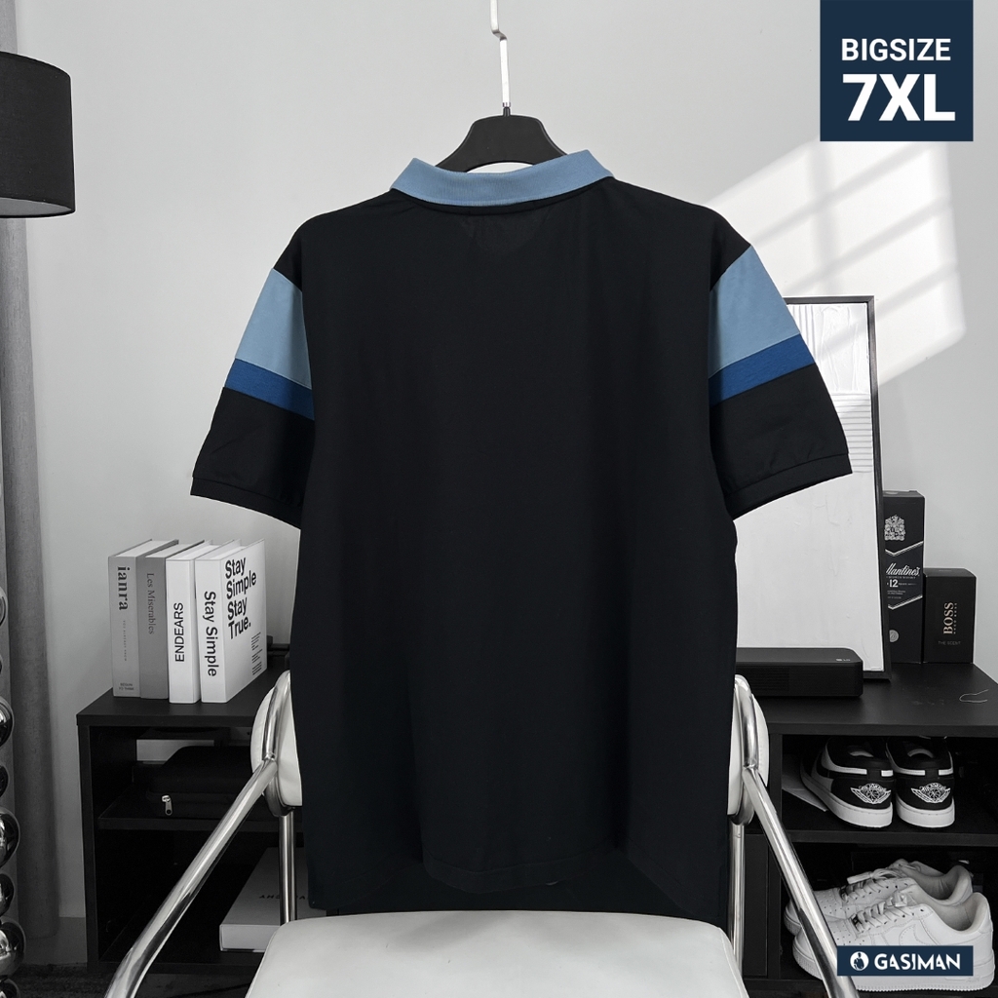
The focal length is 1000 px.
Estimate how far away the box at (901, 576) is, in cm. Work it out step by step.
Opposite edges: (903, 490), (903, 662)
True size ≈ 29.8 cm
Size in the image = 662 − 490 = 172 px
Depth = focal length × true size ÷ size in the image = 1000 × 29.8 ÷ 172 = 173.3 cm
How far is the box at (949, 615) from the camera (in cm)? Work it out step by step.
Opposite edges: (949, 568), (949, 662)
True size ≈ 16.3 cm
Size in the image = 662 − 568 = 94 px
Depth = focal length × true size ÷ size in the image = 1000 × 16.3 ÷ 94 = 173.4 cm
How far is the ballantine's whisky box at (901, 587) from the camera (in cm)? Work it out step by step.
Opposite edges: (903, 491), (903, 662)
True size ≈ 29.7 cm
Size in the image = 662 − 491 = 171 px
Depth = focal length × true size ÷ size in the image = 1000 × 29.7 ÷ 171 = 173.7 cm
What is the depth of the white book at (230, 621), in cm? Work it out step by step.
Opposite edges: (229, 549), (232, 697)
True size ≈ 23.1 cm
Size in the image = √((232 − 229)² + (697 − 549)²) = 148 px
Depth = focal length × true size ÷ size in the image = 1000 × 23.1 ÷ 148 = 156.1 cm
